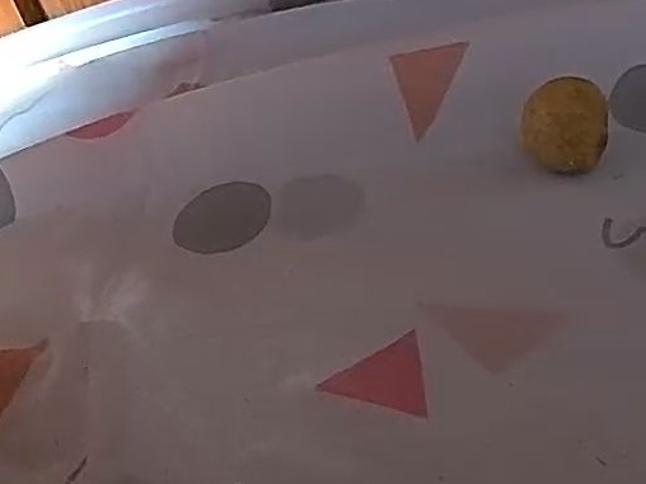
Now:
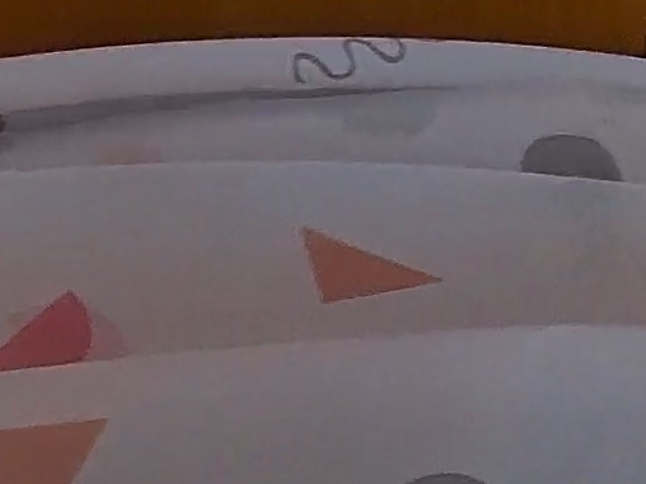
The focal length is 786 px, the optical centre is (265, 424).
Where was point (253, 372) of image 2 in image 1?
[539, 20]
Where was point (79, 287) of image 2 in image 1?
[419, 44]
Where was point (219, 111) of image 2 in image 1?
out of view
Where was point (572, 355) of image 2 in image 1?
out of view
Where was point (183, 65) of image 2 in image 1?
out of view
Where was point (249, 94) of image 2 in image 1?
out of view
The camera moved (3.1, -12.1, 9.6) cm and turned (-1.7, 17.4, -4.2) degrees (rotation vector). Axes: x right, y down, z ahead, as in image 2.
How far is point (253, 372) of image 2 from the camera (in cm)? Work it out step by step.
In image 1: (539, 20)
Lens distortion: too large to triangulate
Depth by eye ≈ 13.1 cm
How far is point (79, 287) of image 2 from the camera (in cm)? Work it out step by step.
In image 1: (419, 44)
Lens distortion: too large to triangulate
Depth by eye ≈ 18.1 cm
